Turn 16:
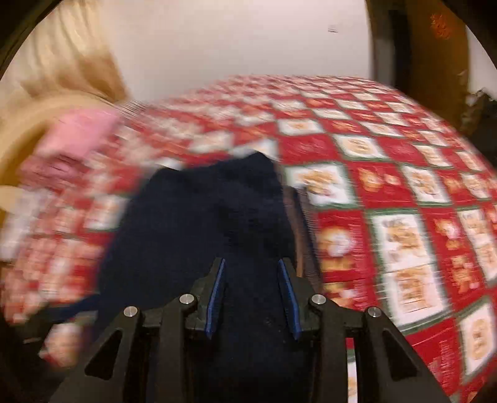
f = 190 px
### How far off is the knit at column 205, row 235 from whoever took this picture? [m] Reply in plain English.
Its depth is about 0.18 meters.

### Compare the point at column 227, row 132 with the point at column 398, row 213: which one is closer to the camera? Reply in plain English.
It's the point at column 398, row 213.

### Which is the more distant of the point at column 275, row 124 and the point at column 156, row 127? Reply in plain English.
The point at column 156, row 127 is further.

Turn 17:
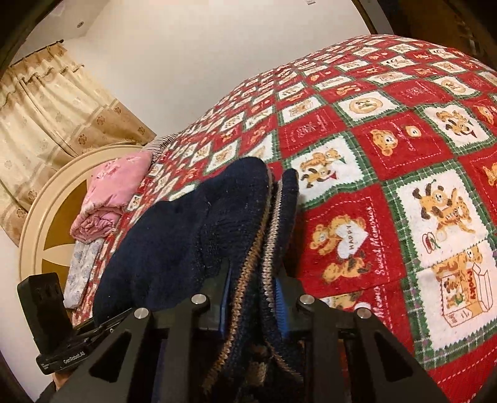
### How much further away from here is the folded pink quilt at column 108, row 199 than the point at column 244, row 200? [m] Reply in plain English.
Roughly 0.56 meters farther from the camera.

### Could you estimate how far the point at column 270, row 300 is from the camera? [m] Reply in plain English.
Its depth is about 0.08 meters.

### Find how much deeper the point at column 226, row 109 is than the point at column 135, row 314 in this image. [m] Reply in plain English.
Around 0.64 meters, I think.

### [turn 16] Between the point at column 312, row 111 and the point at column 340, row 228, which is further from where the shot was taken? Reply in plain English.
Looks like the point at column 312, row 111.

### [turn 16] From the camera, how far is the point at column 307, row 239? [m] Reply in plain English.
About 0.17 meters from the camera.

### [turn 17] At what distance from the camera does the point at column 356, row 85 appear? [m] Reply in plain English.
About 0.24 meters.

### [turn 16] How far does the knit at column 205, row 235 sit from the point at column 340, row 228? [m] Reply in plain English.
Best guess: 0.14 meters.

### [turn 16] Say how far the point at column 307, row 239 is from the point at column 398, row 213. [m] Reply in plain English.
Roughly 0.13 meters.

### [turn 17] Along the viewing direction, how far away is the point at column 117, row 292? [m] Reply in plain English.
0.15 meters from the camera.

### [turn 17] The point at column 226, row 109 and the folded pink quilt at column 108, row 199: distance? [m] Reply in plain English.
approx 0.65 meters

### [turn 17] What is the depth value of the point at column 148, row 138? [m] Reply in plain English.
It's roughly 1.47 meters from the lens.

